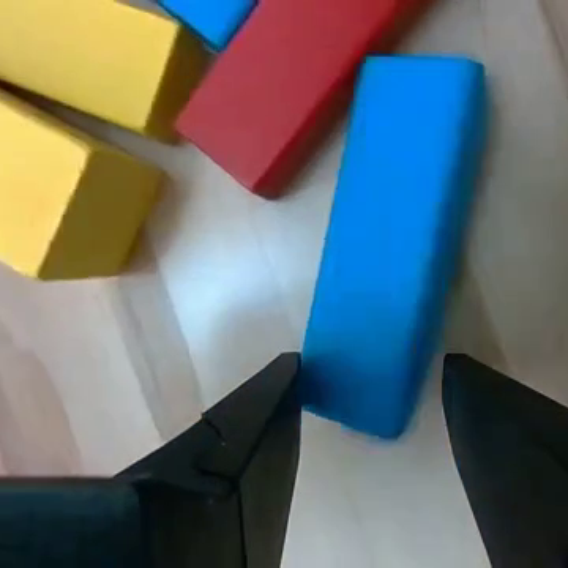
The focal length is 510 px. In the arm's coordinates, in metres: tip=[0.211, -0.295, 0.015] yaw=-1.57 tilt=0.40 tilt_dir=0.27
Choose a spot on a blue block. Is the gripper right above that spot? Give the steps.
Blue block: pixel (393, 237)
Spot straight below the gripper: (367, 378)
Gap right in the image: about 0.005 m
Gap up in the image: about 0.028 m
Image right, in the arm's axes = (cos(yaw), sin(yaw)) = (cos(-1.57), sin(-1.57)) = (0.001, -1.000)
Image up, in the arm's axes = (-sin(yaw), cos(yaw)) = (1.000, 0.001)
Move = gap right * image right + gap up * image up = 0.005 * (0.001, -1.000) + 0.028 * (1.000, 0.001) = (0.028, -0.005) m
Target = tip + move = (0.211, -0.295) + (0.028, -0.005) = (0.239, -0.300) m
Length of the move = sqrt(0.028^2 + (-0.005)^2) = 0.028 m
Lined up (within 0.02 m)? 0.028 >= 0.02, so no
